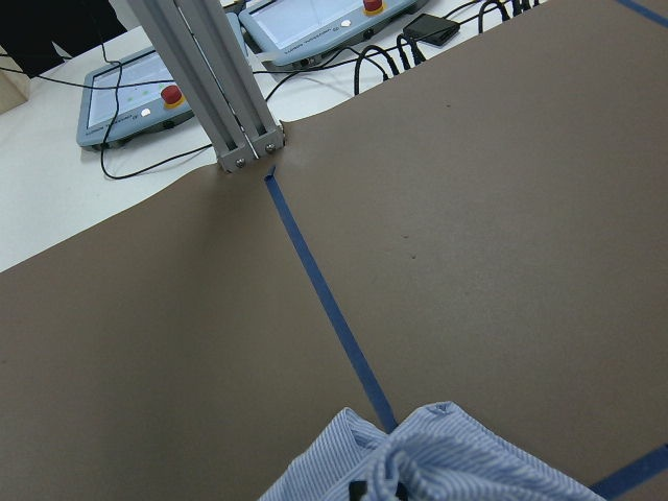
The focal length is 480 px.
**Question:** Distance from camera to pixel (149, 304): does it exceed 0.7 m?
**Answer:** No

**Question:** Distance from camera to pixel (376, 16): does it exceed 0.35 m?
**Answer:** Yes

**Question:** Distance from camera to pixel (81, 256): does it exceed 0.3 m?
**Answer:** Yes

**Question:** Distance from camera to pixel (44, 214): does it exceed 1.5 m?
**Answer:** No

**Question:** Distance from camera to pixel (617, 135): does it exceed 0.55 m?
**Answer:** No

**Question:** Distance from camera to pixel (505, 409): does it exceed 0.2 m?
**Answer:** Yes

